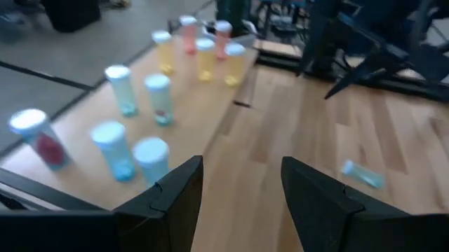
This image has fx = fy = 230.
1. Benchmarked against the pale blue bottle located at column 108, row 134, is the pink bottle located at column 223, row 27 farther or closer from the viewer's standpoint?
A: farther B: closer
A: farther
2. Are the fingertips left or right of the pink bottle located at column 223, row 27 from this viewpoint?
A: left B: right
B: right
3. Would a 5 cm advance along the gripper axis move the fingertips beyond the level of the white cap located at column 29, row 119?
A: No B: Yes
A: No
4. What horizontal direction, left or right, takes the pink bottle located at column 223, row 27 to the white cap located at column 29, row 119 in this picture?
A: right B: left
B: left
